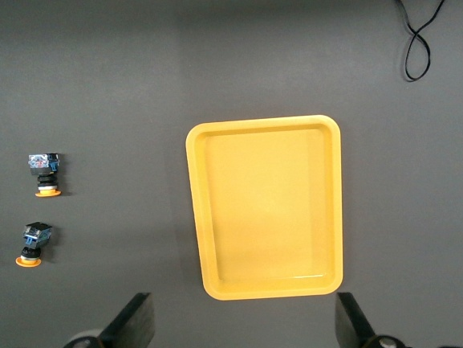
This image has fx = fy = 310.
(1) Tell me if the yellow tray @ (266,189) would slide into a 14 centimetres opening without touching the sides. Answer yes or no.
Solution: No
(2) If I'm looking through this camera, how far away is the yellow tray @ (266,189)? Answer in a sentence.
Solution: Along the camera's viewing axis, the yellow tray @ (266,189) is 58 centimetres out.
